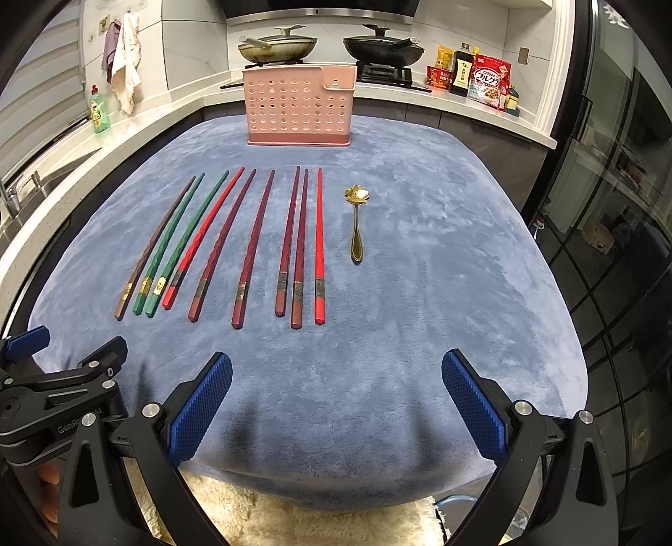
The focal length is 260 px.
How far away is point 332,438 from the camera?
0.140 meters

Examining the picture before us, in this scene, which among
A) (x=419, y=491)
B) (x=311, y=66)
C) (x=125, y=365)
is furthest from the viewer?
(x=311, y=66)

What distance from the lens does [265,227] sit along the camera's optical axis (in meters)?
0.257

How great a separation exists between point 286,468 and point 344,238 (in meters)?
0.203

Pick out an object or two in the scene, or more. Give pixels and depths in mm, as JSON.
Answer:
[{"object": "gold spoon", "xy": [357, 222], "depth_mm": 269}, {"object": "pink utensil holder", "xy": [299, 107], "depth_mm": 348}]

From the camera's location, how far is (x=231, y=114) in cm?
68.5

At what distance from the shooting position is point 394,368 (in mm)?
172

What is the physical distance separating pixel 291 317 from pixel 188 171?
32.2 cm

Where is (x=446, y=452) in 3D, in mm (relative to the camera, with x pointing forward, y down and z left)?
(133, 112, -71)

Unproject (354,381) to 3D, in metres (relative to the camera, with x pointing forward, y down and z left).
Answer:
(0.165, 0.066, -0.011)

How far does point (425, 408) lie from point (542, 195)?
121.6 cm

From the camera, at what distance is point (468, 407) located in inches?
3.25

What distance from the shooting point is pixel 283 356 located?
6.82 inches

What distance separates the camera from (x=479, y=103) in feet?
2.523

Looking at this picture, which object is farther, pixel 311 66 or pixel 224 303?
pixel 311 66

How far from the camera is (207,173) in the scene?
332 mm

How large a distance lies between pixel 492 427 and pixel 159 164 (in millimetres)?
561
